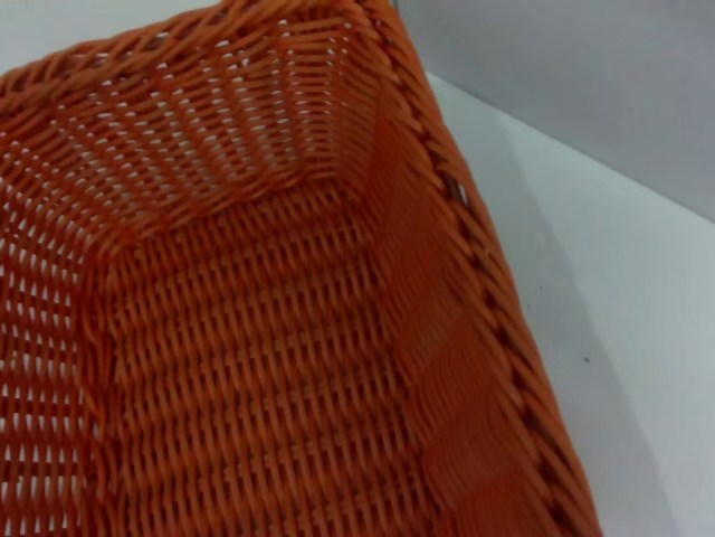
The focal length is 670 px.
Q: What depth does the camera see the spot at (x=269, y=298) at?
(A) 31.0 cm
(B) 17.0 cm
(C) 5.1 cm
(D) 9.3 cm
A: (A) 31.0 cm
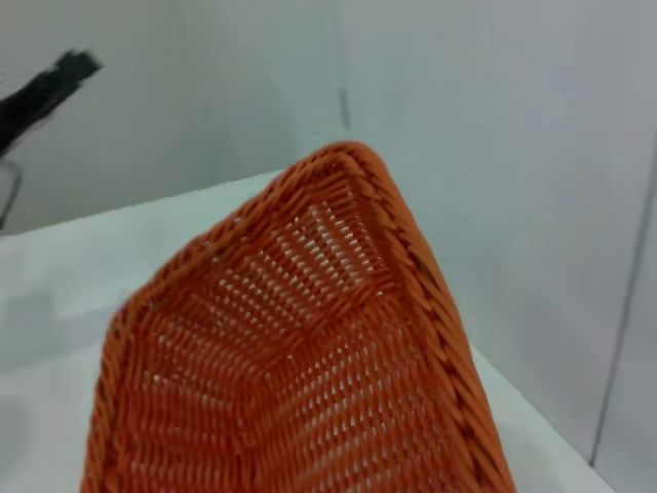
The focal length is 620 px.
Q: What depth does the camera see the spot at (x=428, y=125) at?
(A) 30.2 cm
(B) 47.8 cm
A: (B) 47.8 cm
